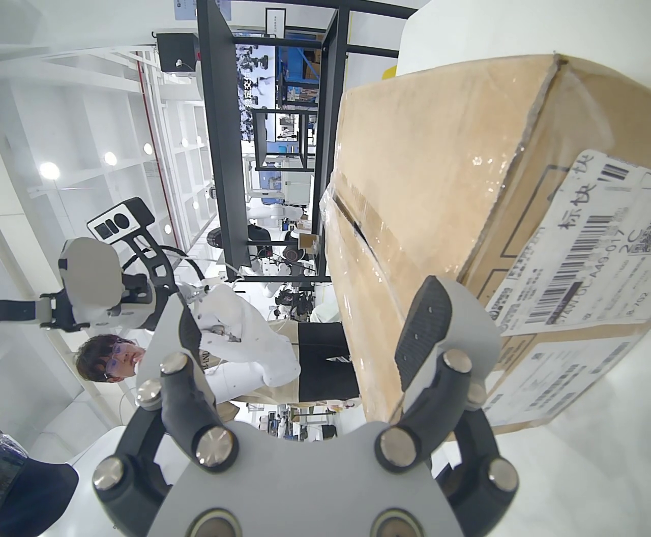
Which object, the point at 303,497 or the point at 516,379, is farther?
the point at 516,379

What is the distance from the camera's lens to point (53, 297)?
23.6 centimetres

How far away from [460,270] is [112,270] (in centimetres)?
25.8

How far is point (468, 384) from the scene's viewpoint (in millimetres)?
71

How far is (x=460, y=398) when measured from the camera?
0.068m

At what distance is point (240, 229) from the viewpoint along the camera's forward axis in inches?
36.00

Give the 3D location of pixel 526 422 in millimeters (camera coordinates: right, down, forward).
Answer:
(175, 128, 197)

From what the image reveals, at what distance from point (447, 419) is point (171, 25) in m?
4.193

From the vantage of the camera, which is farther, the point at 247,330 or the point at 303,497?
the point at 247,330

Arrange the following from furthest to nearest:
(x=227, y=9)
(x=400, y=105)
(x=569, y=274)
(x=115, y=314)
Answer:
(x=227, y=9), (x=115, y=314), (x=400, y=105), (x=569, y=274)

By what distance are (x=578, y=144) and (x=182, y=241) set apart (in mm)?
6901

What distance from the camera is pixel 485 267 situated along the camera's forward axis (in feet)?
0.307

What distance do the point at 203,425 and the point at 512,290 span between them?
127 mm

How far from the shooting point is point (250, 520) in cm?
4.9

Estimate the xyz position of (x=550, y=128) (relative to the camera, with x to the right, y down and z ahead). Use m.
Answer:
(0.070, -0.043, 0.068)

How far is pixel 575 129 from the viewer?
0.067m

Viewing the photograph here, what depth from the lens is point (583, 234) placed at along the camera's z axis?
91 mm

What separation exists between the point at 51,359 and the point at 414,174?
16.552 ft

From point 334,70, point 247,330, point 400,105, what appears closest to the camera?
point 400,105

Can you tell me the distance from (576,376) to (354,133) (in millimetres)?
256

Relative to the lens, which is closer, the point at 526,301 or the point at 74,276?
the point at 526,301

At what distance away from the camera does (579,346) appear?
138 millimetres

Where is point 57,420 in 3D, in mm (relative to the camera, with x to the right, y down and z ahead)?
(-3644, 2074, 3120)
